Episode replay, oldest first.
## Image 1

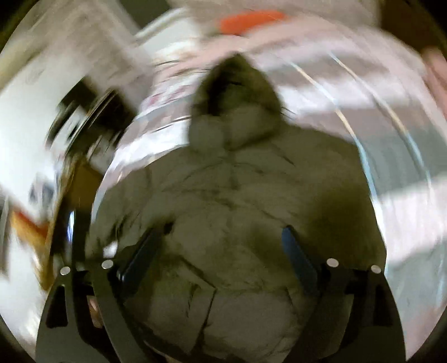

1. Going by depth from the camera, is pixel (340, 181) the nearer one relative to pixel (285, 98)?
Yes.
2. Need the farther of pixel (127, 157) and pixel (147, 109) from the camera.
pixel (147, 109)
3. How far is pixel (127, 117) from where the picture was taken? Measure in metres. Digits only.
1.616
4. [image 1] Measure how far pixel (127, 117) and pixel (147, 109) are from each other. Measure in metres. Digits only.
0.875
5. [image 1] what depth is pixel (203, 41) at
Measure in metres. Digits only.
1.019
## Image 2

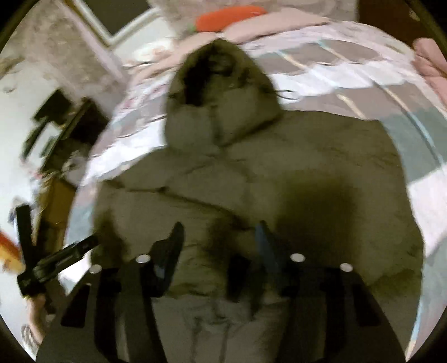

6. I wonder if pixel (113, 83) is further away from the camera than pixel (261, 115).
Yes.
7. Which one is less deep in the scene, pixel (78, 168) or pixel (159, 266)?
pixel (159, 266)
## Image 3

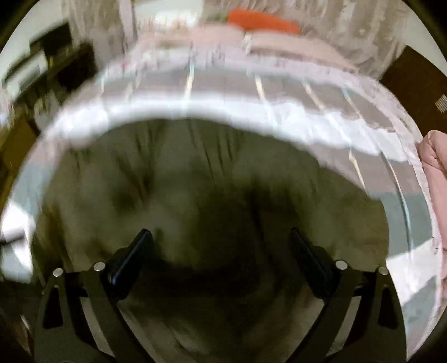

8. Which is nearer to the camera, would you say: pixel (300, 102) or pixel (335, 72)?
pixel (300, 102)
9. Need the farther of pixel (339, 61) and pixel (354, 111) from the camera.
pixel (339, 61)
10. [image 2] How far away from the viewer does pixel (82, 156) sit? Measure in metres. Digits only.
1.105
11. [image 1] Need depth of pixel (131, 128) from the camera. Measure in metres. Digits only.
0.945
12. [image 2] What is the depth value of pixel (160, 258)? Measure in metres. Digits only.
0.080
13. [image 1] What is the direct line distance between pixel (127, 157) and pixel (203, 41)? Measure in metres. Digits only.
1.073
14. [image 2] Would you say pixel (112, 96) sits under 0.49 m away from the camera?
No.
